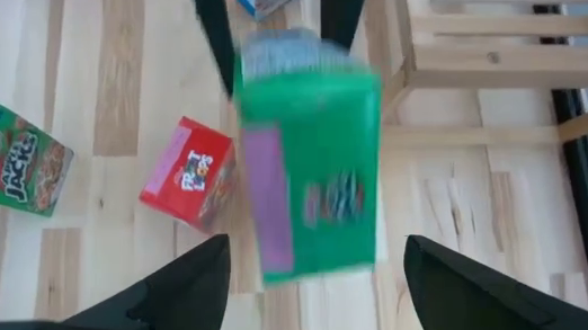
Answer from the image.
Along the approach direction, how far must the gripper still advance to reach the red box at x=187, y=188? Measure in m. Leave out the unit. 0.151
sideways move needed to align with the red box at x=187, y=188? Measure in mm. left by 82
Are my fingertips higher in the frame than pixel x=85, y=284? yes
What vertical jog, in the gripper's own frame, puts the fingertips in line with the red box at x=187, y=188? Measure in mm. down by 36
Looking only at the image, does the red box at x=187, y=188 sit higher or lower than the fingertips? higher
